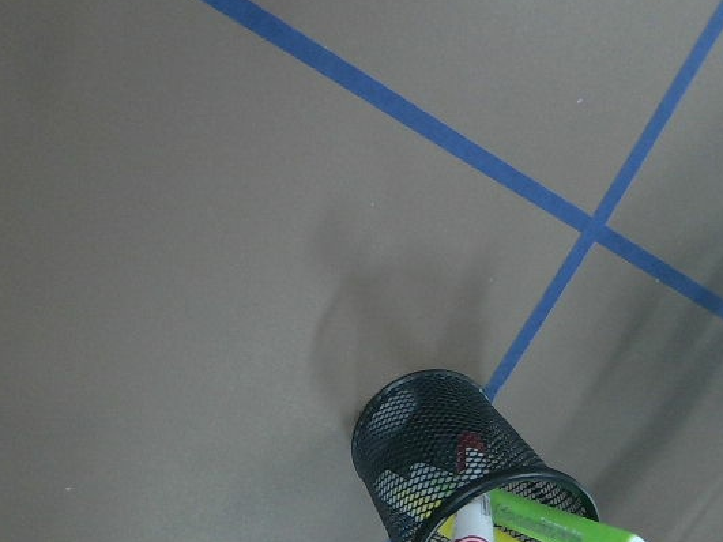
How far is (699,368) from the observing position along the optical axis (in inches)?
15.53

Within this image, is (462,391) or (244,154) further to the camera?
(462,391)

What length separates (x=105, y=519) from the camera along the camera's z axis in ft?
1.038

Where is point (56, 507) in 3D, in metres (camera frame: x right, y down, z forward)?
(-0.148, 0.115, 0.307)

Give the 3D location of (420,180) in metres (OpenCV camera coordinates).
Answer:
(0.028, -0.043, 0.303)

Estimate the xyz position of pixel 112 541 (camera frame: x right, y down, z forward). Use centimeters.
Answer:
(-12.7, 13.8, 32.1)

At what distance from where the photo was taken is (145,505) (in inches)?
12.59

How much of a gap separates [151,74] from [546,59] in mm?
180

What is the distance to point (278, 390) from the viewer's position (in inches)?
12.56

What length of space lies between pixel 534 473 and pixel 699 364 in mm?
193

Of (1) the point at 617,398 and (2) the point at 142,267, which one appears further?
(1) the point at 617,398

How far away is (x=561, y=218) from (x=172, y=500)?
248mm

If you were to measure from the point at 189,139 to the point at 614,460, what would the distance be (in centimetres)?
32.0

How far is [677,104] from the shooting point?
328mm

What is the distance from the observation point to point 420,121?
294mm

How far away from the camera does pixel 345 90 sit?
0.280 meters

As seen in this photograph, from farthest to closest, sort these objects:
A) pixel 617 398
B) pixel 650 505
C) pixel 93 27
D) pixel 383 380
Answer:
pixel 650 505 → pixel 617 398 → pixel 383 380 → pixel 93 27

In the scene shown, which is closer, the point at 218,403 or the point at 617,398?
the point at 218,403

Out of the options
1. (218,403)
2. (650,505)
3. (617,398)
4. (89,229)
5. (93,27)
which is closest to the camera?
(93,27)

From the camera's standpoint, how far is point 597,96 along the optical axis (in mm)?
314

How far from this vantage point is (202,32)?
0.257m

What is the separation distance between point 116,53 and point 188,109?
34 mm

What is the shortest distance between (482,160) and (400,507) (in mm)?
167
